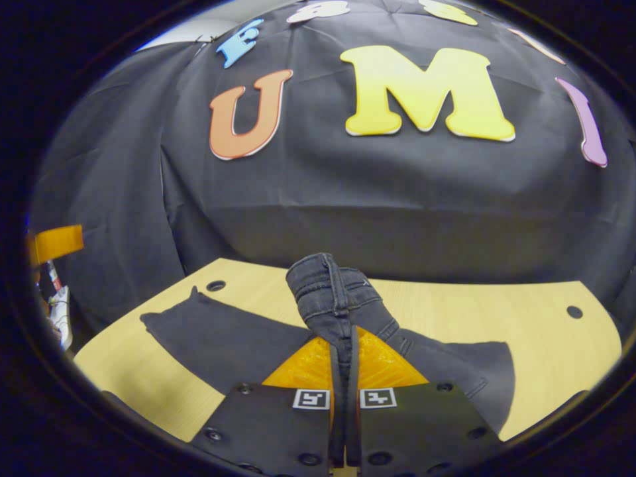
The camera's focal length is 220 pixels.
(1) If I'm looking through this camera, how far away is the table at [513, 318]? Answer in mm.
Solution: 306 millimetres
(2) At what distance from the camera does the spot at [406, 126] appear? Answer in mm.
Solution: 413 millimetres
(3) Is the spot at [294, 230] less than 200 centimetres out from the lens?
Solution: Yep
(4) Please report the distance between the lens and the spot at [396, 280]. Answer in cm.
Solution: 61.2 centimetres
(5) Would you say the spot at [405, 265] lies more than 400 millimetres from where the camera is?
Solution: Yep
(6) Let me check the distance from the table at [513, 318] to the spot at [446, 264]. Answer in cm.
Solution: 27.5 centimetres
